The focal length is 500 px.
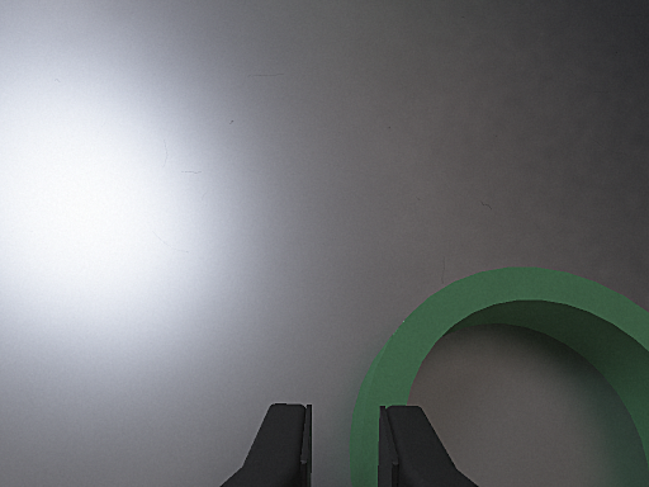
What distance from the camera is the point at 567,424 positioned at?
144 millimetres

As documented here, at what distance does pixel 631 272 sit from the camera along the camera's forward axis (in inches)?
6.54

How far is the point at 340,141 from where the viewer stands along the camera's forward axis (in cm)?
17.9

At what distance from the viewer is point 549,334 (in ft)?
0.505

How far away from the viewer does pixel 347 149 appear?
178 millimetres

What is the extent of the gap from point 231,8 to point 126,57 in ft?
0.155

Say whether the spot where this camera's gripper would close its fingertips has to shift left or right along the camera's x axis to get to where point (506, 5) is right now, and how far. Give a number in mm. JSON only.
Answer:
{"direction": "right", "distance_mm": 74}

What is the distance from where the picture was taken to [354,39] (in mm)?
200

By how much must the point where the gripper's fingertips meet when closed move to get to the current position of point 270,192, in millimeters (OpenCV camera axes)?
(-23, -63, 60)

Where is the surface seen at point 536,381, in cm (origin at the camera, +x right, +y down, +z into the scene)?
(6.3, 4.1, 14.9)

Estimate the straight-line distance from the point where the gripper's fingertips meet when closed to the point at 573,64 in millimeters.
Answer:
182

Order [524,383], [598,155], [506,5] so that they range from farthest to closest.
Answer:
[506,5]
[598,155]
[524,383]

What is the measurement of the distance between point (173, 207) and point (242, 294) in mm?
38

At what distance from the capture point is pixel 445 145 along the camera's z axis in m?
0.182

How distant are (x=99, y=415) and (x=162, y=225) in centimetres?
5.9

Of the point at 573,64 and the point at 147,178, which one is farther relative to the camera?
the point at 573,64

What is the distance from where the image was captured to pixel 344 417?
14.0 centimetres

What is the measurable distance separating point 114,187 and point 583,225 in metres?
0.160

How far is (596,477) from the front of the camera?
139 mm

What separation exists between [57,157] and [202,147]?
4.8 cm

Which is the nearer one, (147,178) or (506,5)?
(147,178)

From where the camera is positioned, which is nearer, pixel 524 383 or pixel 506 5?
pixel 524 383

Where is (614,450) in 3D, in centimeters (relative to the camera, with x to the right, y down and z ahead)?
(8.3, 5.9, 14.2)

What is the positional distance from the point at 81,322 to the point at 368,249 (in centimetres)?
8.9

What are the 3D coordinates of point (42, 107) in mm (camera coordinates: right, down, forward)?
(-99, -48, 175)

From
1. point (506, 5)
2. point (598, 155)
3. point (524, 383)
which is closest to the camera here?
point (524, 383)
